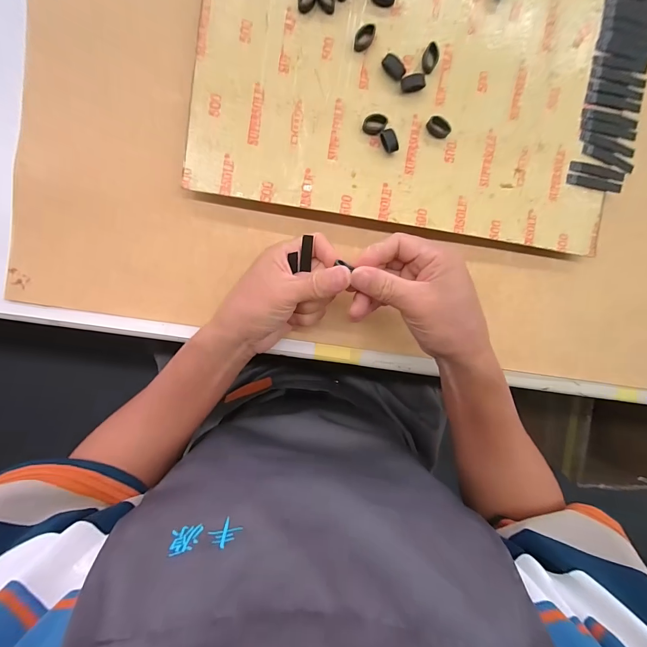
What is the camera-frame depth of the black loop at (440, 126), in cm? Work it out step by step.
Opposite edges: (428, 120), (448, 135)
Actual size parallel to the image plane ≈ 2.3 cm
Size in pixels = sqrt((448 - 428)^2 + (135 - 120)^2) = 25 px
Focal length ≈ 330 px
Depth = focal length * actual size / size in pixels = 330 * 2.3 / 25 = 30.4 cm
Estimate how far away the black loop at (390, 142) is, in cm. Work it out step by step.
Opposite edges: (385, 129), (393, 153)
Actual size parallel to the image plane ≈ 2.3 cm
Size in pixels = sqrt((393 - 385)^2 + (153 - 129)^2) = 25 px
Depth = focal length * actual size / size in pixels = 330 * 2.3 / 25 = 30.4 cm
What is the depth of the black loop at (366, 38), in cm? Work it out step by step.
Opposite edges: (371, 23), (357, 52)
Actual size parallel to the image plane ≈ 2.8 cm
Size in pixels = sqrt((371 - 357)^2 + (52 - 23)^2) = 32 px
Depth = focal length * actual size / size in pixels = 330 * 2.8 / 32 = 28.9 cm
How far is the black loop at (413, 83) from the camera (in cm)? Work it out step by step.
Opposite edges: (400, 83), (426, 83)
Actual size parallel to the image plane ≈ 2.3 cm
Size in pixels = 426 - 400 = 26 px
Depth = focal length * actual size / size in pixels = 330 * 2.3 / 26 = 29.2 cm
